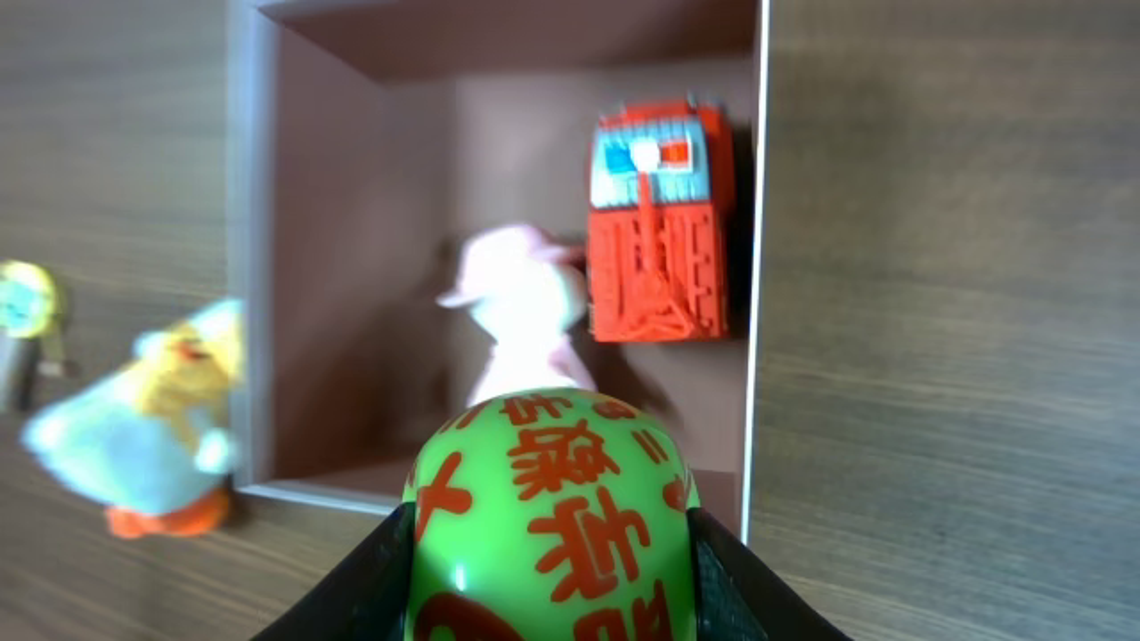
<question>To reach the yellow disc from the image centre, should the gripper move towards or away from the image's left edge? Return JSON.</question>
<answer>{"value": "towards"}</answer>
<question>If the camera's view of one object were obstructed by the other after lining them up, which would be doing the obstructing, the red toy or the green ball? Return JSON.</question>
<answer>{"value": "the green ball"}</answer>
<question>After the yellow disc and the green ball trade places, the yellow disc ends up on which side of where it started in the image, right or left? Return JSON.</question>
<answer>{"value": "right"}</answer>
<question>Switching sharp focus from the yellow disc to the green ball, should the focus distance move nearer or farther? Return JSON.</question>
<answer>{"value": "nearer"}</answer>
